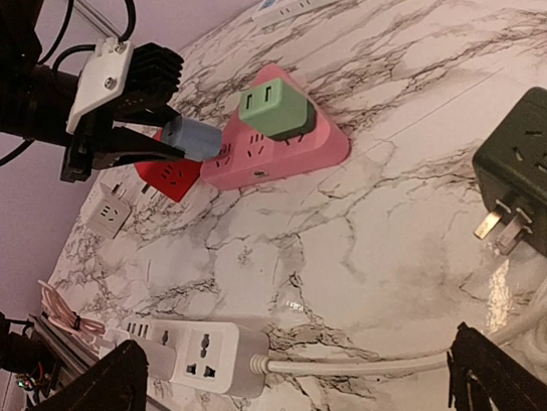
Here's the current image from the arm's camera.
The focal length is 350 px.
Suppose the picture is rotated 180 degrees. Which side of the gripper would the white bracket then be on, left or right?
Answer: right
Discarding the one that sits lower in the picture, which of the white adapter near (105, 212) or the white bracket is kept?
Answer: the white bracket
If a tool sits on the left side of the white bracket in the camera's view and pushes it sideways, will the white bracket move away from the gripper?
Answer: no
